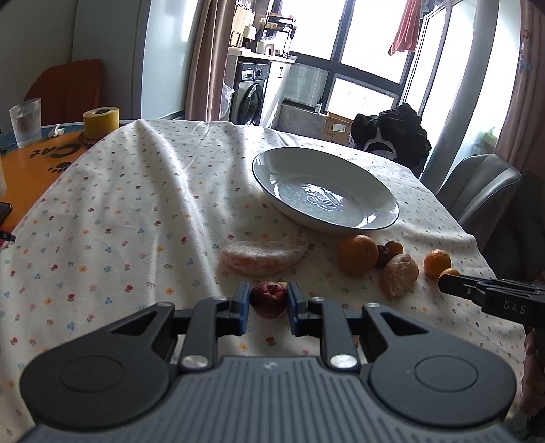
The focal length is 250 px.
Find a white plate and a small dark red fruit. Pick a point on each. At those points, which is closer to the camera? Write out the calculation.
White plate: pixel (326, 193), depth ~ 36.5 cm
Small dark red fruit: pixel (269, 295), depth ~ 12.6 cm
Depths: 12.6 < 36.5
Closer: small dark red fruit
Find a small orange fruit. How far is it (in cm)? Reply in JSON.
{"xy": [438, 260], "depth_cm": 25.9}
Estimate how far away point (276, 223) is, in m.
0.291
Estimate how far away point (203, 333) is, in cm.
7.3
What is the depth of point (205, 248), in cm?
23.2
